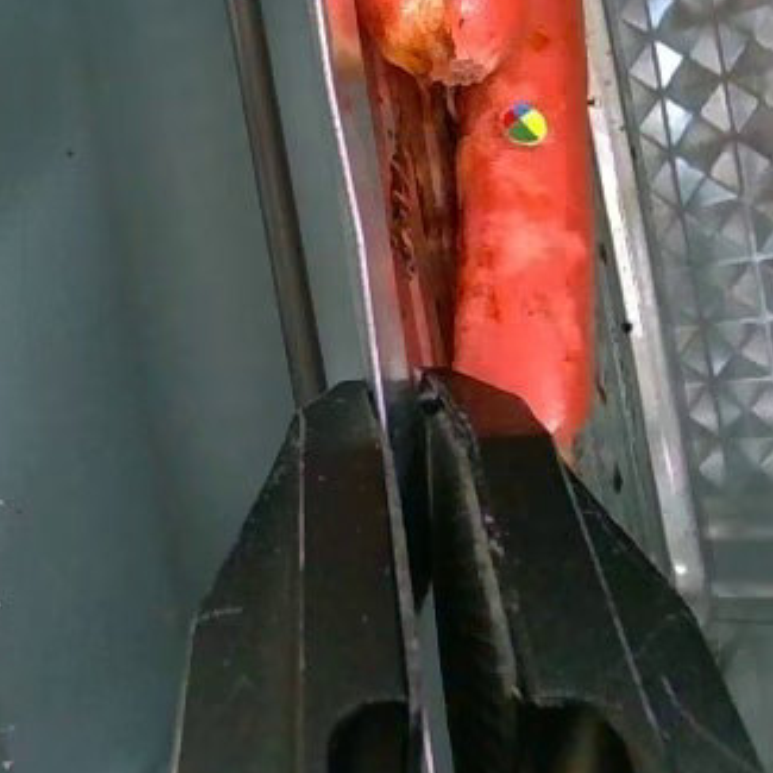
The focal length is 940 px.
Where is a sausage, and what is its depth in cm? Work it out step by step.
Pixel: (524, 312)
Opposite edges: (462, 130), (586, 130)
Apparent size = 586 − 462 = 124 px
Actual size ≈ 1.5 cm
Depth = focal length × actual size ÷ apparent size = 940 × 1.5 ÷ 124 = 11.4 cm
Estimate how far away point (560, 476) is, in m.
0.07
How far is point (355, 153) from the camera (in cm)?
10.1
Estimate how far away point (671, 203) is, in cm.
23.5
